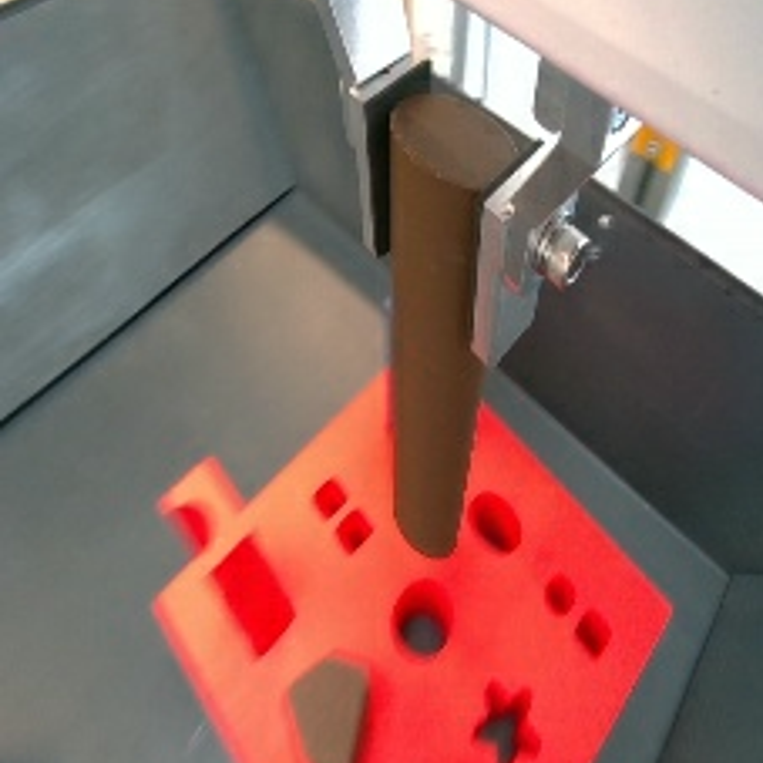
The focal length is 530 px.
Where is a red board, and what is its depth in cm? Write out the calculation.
Location: (549, 630)
Edge pixels: (216, 727), (590, 520)
Size in pixels = sqrt((590 - 216)**2 + (727 - 520)**2) = 427 px
True size ~ 24.9 cm
Distance = focal length * true size / size in pixels = 530 * 24.9 / 427 = 30.9 cm
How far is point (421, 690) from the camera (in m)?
0.305
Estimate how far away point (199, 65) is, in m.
0.513
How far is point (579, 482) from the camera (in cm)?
42.3
